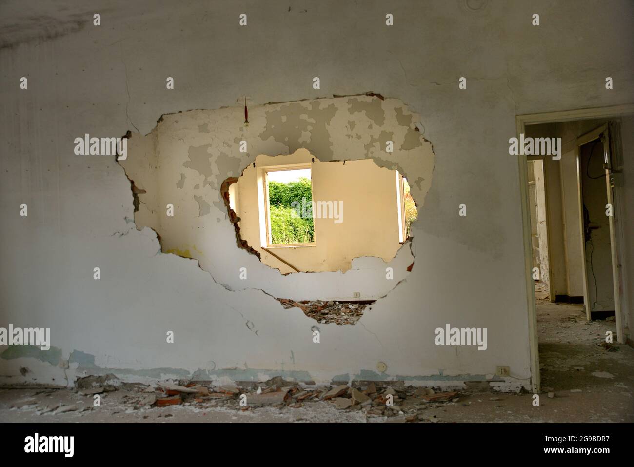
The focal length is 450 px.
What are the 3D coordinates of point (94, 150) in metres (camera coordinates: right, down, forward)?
(-2.03, -0.76, 4.07)

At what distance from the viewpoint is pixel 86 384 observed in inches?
159

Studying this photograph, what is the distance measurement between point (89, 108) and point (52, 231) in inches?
46.5

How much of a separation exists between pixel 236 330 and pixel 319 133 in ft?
8.00

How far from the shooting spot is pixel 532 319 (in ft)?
11.2

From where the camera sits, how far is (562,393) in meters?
3.42

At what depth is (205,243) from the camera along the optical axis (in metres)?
5.18

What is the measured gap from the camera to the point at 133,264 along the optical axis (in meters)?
4.02

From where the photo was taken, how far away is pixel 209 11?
12.7ft

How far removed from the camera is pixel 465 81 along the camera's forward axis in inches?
137

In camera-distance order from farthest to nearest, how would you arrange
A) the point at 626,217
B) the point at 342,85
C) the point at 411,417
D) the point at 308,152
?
the point at 308,152 > the point at 626,217 > the point at 342,85 > the point at 411,417

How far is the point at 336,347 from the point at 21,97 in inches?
145

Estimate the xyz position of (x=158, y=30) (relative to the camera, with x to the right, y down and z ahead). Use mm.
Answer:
(-1406, -1807, 3963)

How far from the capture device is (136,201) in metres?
4.18

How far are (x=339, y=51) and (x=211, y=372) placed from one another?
295 centimetres

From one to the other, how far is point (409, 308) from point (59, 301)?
3163 mm

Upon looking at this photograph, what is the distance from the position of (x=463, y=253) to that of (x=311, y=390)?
5.45ft

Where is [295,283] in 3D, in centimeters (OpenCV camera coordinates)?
(-28, 65, 581)

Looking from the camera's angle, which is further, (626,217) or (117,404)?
(626,217)

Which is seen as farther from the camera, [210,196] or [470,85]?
[210,196]

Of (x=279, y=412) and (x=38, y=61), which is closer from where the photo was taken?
(x=279, y=412)

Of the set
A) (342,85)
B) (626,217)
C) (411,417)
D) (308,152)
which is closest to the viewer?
(411,417)
